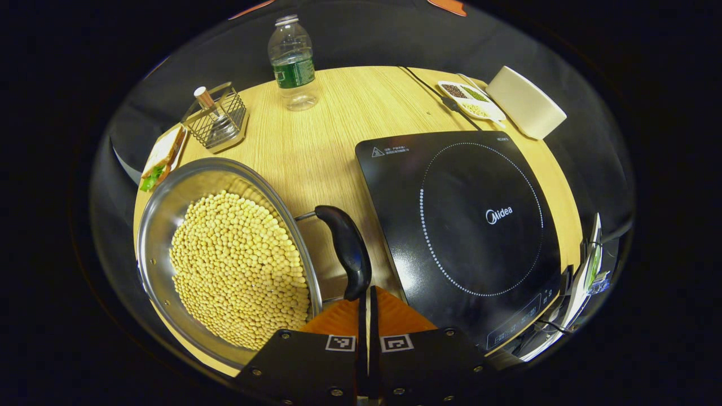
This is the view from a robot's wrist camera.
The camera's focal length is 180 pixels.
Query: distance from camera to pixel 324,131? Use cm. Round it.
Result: It's about 25 centimetres away.
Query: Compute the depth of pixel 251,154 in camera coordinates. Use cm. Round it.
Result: It's 23 centimetres away.
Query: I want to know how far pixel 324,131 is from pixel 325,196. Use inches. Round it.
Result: I'd say 5 inches.
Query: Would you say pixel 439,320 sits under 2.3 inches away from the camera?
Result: No.
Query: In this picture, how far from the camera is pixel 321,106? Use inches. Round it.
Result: That's 11 inches.
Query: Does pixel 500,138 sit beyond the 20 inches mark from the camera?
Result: No.
